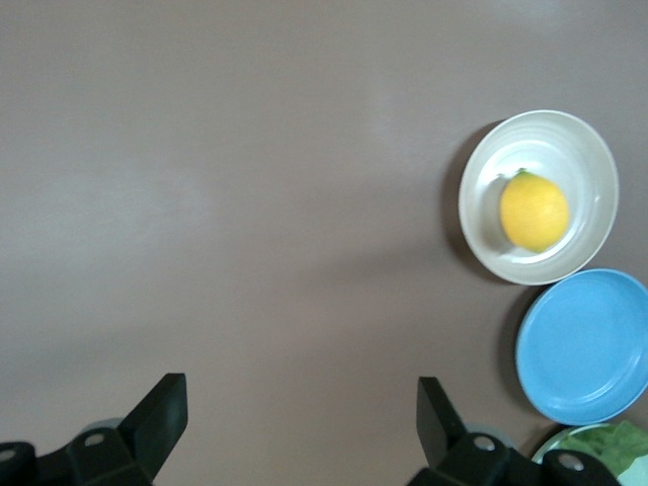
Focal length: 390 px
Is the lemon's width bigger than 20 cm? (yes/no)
no
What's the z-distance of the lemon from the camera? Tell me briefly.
About 40.9 cm.
